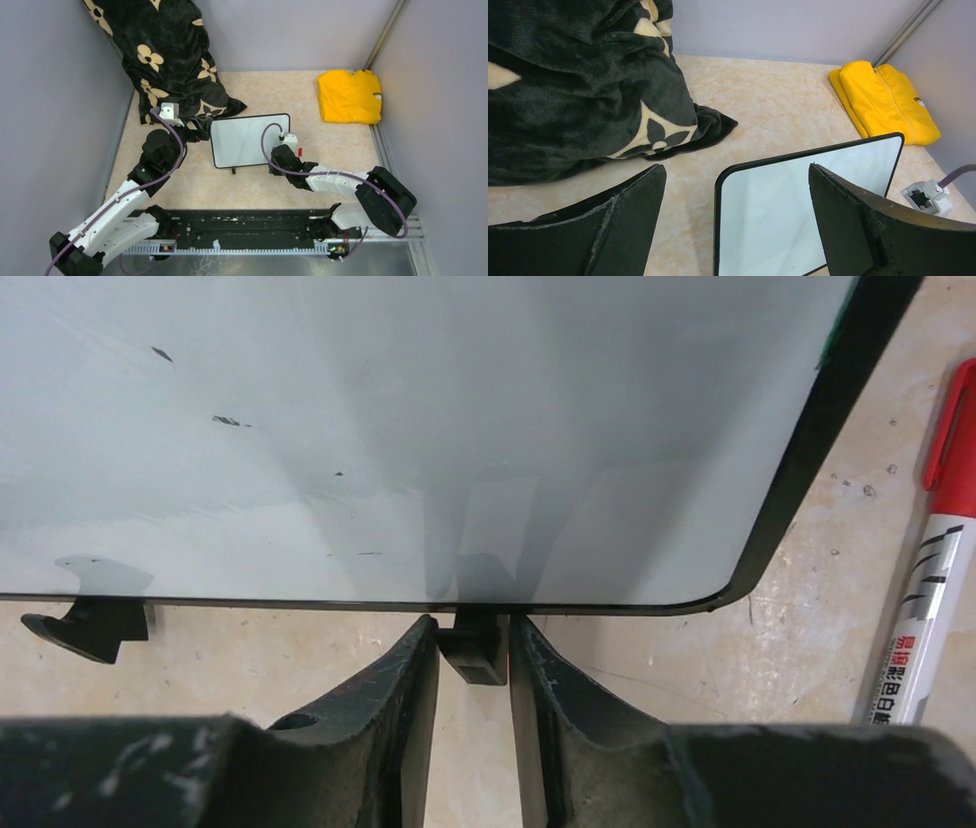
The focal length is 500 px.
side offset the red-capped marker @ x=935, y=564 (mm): 116 right
